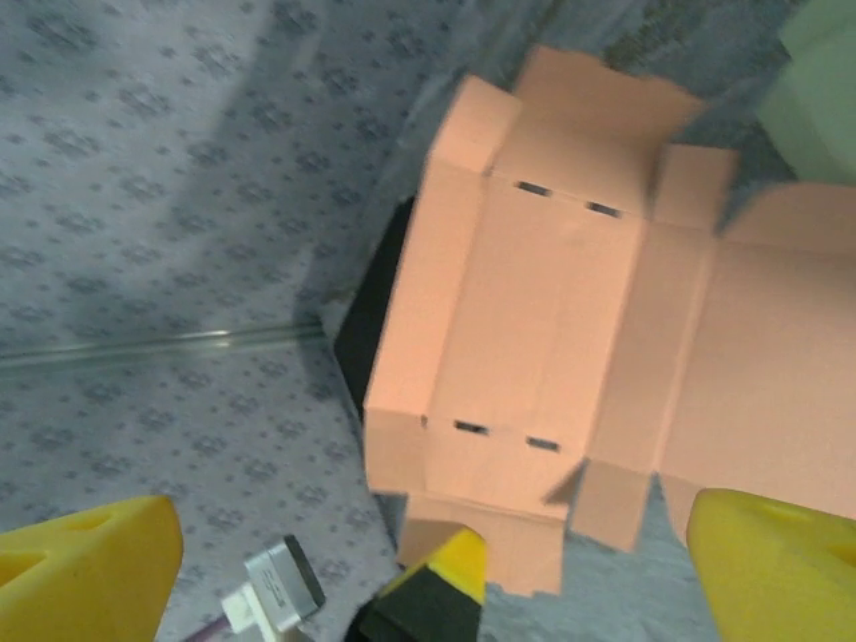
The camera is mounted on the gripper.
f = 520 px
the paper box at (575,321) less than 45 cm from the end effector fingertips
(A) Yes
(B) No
A
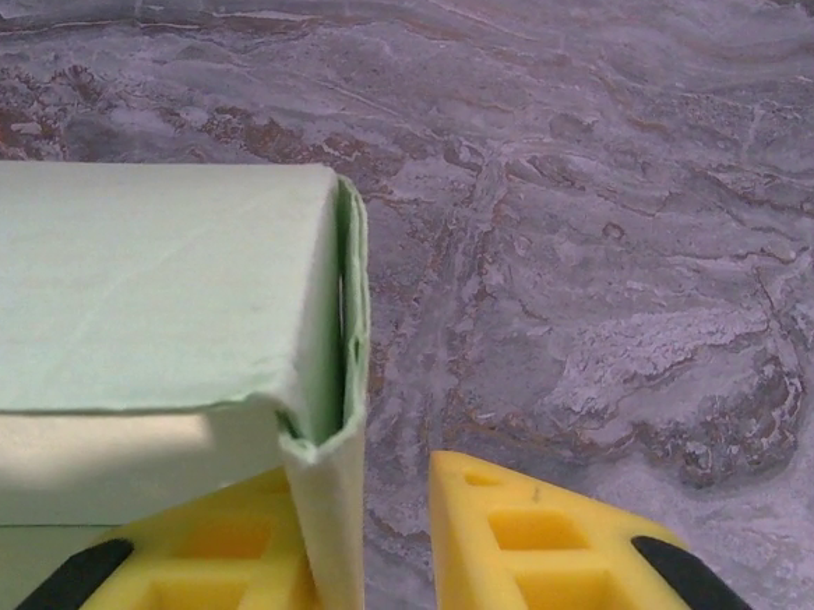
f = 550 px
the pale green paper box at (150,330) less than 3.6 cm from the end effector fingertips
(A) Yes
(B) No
B
